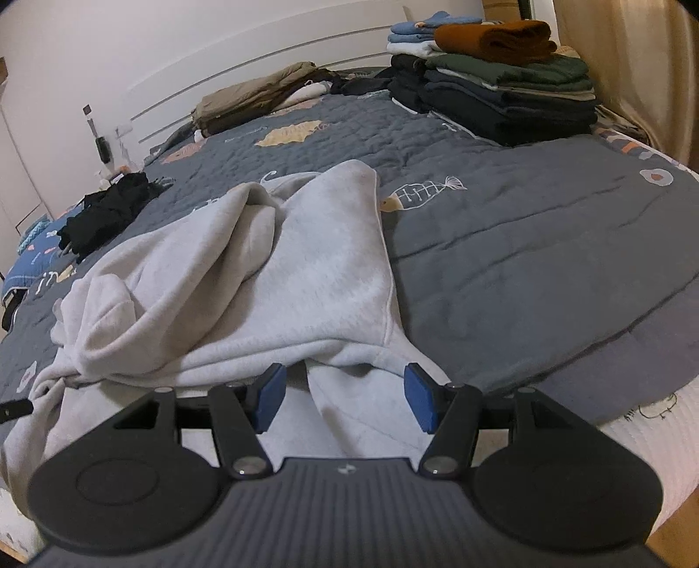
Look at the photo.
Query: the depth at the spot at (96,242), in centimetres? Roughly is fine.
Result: About 63cm.
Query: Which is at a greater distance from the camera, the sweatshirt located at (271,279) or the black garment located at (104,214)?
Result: The black garment is the more distant one.
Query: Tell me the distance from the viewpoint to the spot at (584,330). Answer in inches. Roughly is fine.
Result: Roughly 8in from the viewpoint.
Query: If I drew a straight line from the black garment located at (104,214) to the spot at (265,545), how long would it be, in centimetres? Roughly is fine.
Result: approx 90cm
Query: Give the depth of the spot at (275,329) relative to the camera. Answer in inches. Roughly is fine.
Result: Roughly 9in.
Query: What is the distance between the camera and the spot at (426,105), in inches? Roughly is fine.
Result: 26in from the camera.
